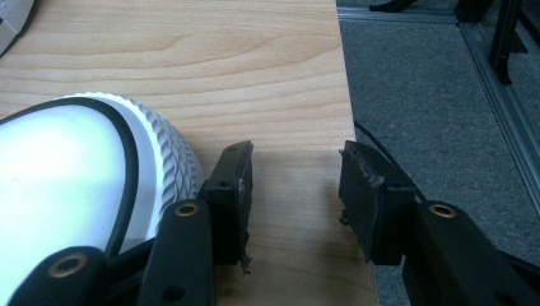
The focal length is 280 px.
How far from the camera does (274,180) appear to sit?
117 mm

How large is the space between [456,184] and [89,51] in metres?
0.868

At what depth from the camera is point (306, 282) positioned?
98 millimetres

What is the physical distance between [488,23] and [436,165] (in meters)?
0.746

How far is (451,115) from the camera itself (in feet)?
2.848

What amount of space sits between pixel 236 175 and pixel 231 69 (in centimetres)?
9.0

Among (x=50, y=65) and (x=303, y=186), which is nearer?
(x=303, y=186)

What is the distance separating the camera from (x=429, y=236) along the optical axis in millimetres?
58

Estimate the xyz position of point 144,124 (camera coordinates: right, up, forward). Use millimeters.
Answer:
(-37, 8, 81)

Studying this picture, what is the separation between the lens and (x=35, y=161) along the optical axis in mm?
71

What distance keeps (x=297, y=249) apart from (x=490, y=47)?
1.224 metres

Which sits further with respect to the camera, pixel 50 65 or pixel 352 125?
pixel 50 65

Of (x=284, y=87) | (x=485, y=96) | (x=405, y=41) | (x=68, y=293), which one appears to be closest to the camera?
(x=68, y=293)

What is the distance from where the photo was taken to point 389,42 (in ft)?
3.430

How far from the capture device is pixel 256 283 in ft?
0.320

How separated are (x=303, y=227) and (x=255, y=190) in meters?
0.025

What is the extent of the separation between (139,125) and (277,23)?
0.398ft

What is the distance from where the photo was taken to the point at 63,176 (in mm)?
70

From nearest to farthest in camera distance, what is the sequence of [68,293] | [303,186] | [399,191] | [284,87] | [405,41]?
[68,293] < [399,191] < [303,186] < [284,87] < [405,41]

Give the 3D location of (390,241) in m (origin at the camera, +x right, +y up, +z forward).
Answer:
(0.032, -0.023, 0.072)

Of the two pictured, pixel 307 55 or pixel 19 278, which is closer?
pixel 19 278

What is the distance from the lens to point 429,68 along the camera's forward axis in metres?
0.973

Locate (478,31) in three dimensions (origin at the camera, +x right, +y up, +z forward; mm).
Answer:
(814, 473, 1071)
